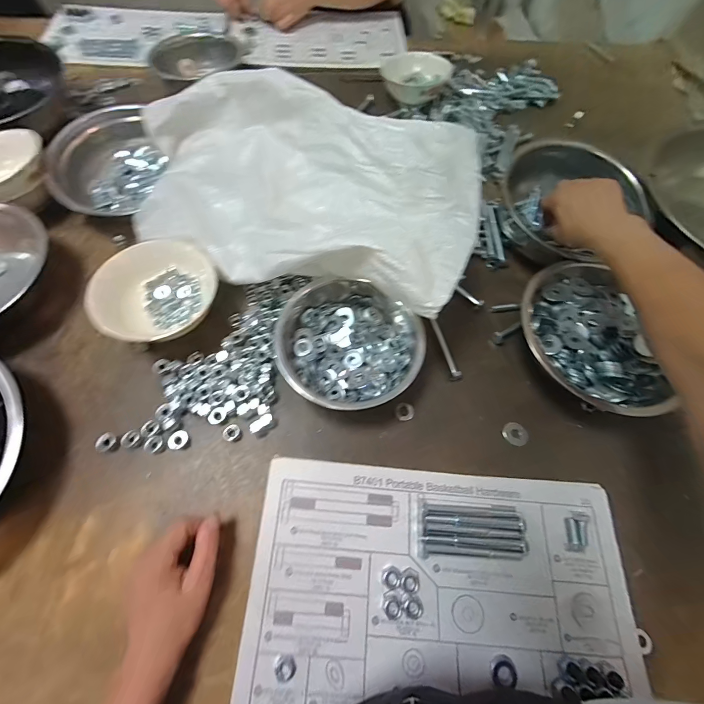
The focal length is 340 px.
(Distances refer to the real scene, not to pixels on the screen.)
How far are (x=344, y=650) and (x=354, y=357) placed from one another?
29.3 centimetres

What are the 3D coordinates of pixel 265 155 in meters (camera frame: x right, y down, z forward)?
(-0.124, -0.281, 0.482)

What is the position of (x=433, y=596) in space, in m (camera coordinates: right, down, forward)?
(0.082, 0.246, 0.353)

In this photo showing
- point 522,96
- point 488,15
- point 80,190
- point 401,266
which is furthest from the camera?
point 488,15

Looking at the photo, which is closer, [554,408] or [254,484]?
[254,484]

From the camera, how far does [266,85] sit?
1.508ft

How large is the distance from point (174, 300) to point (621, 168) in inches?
27.58

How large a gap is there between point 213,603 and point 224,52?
0.939 metres

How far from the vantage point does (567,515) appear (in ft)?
1.271

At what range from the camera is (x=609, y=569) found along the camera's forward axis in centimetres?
36.9

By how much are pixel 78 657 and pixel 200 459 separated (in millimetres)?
194

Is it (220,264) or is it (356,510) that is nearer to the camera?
(356,510)

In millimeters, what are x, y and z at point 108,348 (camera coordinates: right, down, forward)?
(-321, -5, 451)

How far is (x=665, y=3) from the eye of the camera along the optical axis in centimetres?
85.2

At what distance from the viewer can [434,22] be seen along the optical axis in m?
1.429

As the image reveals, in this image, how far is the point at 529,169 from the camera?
52.5 cm

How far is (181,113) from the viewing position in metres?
0.517

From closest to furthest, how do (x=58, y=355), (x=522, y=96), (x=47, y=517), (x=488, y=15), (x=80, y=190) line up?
(x=47, y=517), (x=58, y=355), (x=80, y=190), (x=522, y=96), (x=488, y=15)

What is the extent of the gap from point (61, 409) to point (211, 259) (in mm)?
257

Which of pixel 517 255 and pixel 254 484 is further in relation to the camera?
pixel 517 255

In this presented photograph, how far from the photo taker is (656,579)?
0.383 metres

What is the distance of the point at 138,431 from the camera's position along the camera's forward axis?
402 mm

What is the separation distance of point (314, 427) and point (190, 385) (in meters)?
0.164
